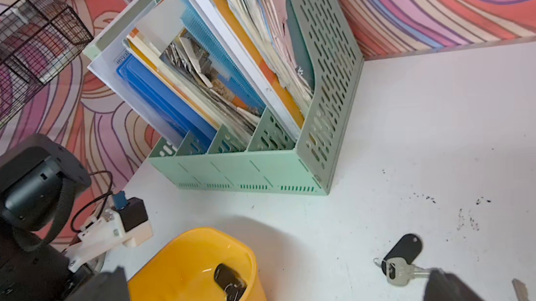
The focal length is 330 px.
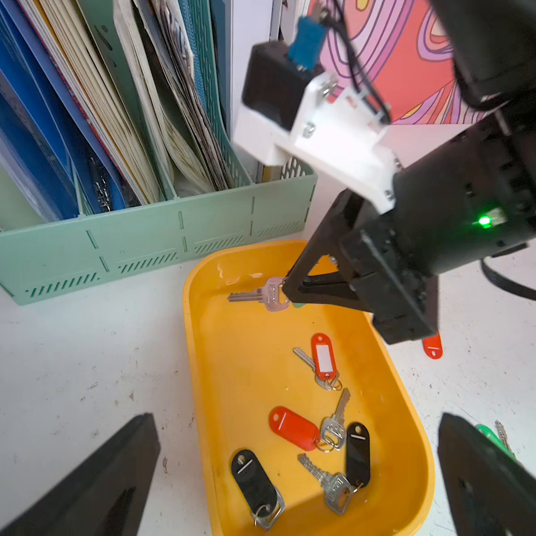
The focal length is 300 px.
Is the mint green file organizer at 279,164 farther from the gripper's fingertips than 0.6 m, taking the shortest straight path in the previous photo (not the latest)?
Nope.
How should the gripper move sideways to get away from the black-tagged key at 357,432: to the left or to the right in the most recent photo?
Left.
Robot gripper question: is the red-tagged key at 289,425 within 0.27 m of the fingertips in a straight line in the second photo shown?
Yep.
